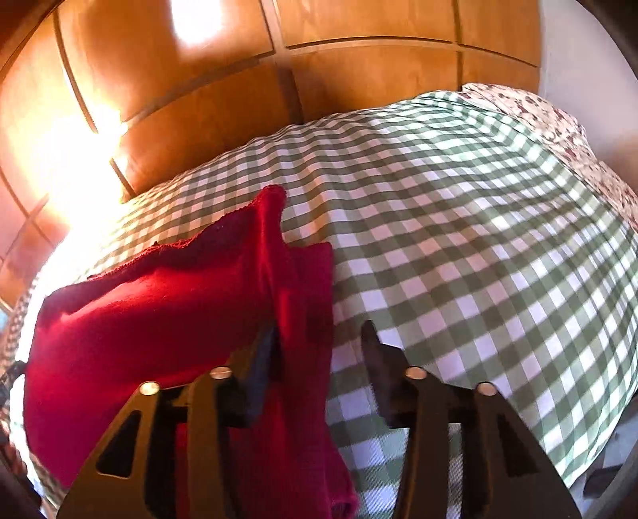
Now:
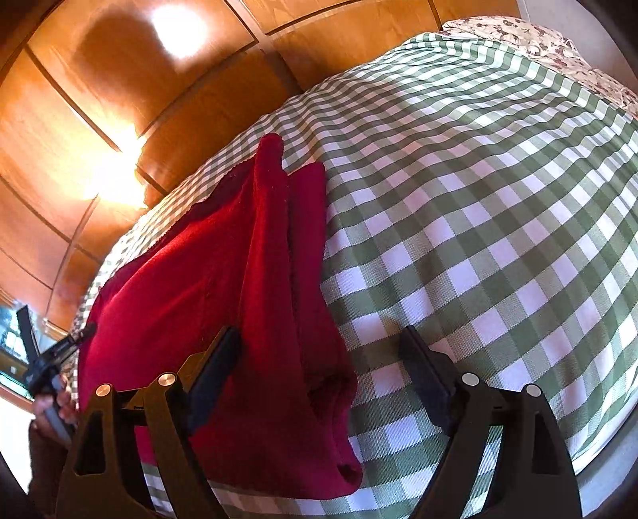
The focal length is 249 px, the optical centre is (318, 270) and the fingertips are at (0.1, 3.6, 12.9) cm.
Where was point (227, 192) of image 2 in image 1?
[216, 247]
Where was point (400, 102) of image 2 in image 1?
[417, 174]
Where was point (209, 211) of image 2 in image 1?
[192, 265]
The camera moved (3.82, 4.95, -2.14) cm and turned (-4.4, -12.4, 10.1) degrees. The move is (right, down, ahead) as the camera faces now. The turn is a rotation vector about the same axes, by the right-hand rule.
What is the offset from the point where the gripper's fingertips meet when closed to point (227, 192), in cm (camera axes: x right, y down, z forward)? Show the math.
In image 1: (216, 247)
Lens distortion: too large to triangulate
Depth ≈ 22.1 cm
Right of the camera ≈ -8.9 cm
Down from the camera ≈ -7.6 cm
From the fingertips = (right, down, depth) − fingertips = (-8.9, -7.6, 22.1) − (0.1, 3.6, 12.9) = (-9.0, -11.2, 9.2) cm
Between the fingers? no
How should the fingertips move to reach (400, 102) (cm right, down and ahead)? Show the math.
In image 1: (417, 174)
Lens distortion: too large to triangulate
Depth ≈ 22.2 cm
Right of the camera ≈ 9.2 cm
Down from the camera ≈ -18.9 cm
From the fingertips = (right, down, depth) − fingertips = (9.2, -18.9, 22.2) − (0.1, 3.6, 12.9) = (9.1, -22.5, 9.3) cm
Between the fingers? no
